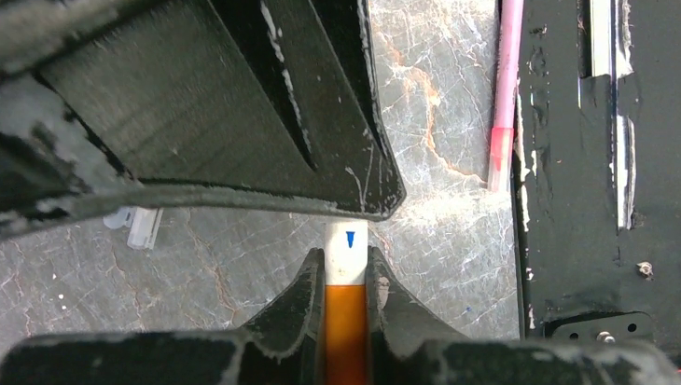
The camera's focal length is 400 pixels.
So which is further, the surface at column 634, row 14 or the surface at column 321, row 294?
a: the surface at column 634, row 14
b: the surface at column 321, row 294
a: the surface at column 634, row 14
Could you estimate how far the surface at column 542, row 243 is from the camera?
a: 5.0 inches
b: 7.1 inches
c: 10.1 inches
c: 10.1 inches
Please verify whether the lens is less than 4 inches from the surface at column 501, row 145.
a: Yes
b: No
b: No
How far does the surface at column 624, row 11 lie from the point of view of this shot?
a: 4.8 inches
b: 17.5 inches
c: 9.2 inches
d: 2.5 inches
c: 9.2 inches
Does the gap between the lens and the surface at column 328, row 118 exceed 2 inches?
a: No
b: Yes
b: Yes
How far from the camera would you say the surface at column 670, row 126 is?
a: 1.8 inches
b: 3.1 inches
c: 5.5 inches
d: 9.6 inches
d: 9.6 inches
